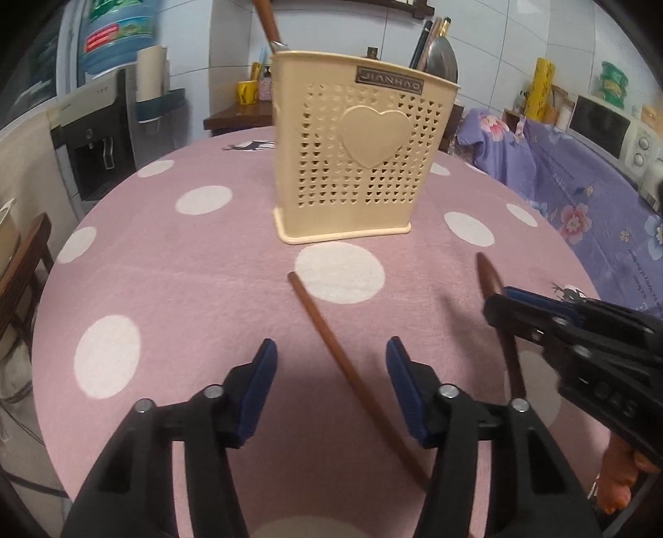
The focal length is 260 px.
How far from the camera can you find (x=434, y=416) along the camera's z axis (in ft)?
0.222

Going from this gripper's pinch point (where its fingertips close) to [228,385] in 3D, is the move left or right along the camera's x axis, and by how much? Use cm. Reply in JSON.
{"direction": "left", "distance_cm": 3.7}

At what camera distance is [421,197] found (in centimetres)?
31.2

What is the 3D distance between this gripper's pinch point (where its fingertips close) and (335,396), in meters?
0.032

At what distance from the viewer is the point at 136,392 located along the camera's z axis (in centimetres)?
11.0

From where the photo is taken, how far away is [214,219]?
0.234m

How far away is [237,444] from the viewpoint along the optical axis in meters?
0.061

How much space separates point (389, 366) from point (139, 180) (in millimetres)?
434

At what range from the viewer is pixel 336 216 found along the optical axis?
0.697 ft

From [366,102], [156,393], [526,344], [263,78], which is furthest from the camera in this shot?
[263,78]

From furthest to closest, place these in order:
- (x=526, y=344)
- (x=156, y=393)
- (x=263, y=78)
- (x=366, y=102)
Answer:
(x=263, y=78)
(x=526, y=344)
(x=366, y=102)
(x=156, y=393)

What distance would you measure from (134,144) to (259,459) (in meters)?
0.826

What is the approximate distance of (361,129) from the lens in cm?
15.5

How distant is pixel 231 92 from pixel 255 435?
1093 mm

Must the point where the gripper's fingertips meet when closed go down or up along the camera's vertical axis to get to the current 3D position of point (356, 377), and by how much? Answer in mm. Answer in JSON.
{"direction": "down", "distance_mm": 23}

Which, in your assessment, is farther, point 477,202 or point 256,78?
point 256,78

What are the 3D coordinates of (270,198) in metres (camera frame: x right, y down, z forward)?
(-0.069, -0.089, 0.269)

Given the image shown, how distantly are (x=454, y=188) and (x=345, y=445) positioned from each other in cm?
38.9

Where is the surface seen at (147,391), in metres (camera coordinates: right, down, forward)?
(-0.113, 0.070, 0.113)

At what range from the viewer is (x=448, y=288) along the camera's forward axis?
200 millimetres

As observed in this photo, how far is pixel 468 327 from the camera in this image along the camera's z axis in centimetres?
17.3

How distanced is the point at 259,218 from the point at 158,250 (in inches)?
4.16

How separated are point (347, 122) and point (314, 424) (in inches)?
7.35

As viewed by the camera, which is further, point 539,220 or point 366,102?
point 539,220

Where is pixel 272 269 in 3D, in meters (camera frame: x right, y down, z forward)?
(-0.047, -0.006, 0.194)

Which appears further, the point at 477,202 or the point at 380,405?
the point at 477,202

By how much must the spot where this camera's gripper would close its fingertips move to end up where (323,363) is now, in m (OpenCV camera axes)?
(-0.005, 0.016, 0.015)
